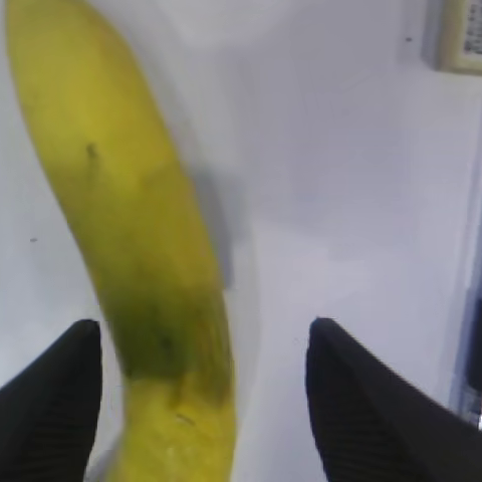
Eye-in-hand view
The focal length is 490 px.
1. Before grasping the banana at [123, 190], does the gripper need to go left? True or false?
True.
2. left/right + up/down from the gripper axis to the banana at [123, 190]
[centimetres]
left by 1.9, up by 3.9
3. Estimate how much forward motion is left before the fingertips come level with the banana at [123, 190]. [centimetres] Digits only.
0.8
